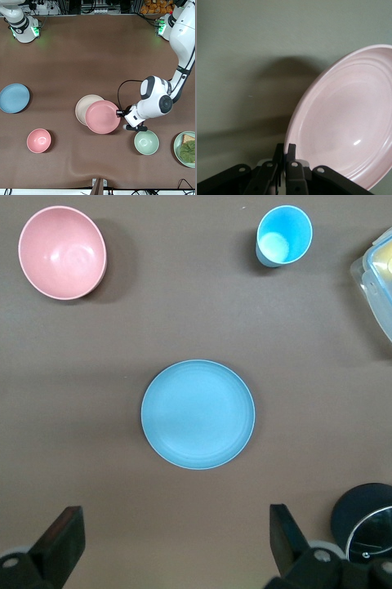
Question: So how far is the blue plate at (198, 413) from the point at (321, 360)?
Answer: 235 mm

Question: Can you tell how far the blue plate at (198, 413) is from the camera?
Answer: 569 mm

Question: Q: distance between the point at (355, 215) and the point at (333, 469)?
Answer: 437 mm

